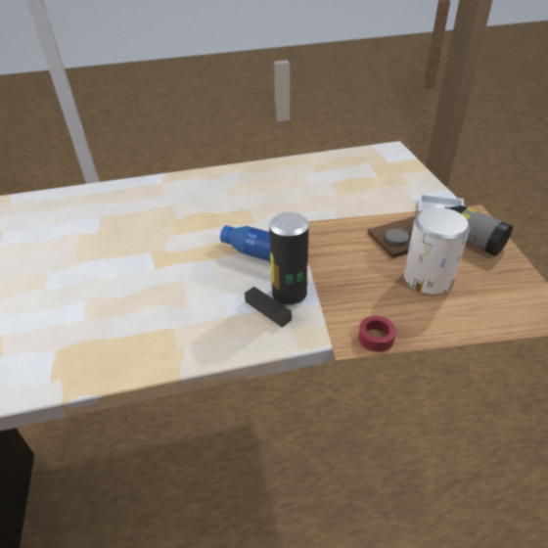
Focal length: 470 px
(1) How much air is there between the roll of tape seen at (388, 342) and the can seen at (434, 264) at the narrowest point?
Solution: 3.6 inches
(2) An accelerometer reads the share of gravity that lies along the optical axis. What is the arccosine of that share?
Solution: 49 deg
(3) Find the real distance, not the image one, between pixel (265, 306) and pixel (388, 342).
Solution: 6.9 inches
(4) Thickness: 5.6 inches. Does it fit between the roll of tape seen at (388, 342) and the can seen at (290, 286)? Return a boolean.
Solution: False
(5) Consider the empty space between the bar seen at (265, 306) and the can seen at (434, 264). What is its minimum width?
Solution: 7.5 inches
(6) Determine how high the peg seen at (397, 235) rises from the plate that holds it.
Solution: 0.3 inches
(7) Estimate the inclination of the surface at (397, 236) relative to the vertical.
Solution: 90 deg
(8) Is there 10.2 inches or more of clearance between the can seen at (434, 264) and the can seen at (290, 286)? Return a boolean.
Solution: False
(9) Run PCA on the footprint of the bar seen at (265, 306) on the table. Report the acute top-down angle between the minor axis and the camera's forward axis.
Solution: 44 deg
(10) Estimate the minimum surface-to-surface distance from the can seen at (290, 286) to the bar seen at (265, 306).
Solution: 0.4 inches
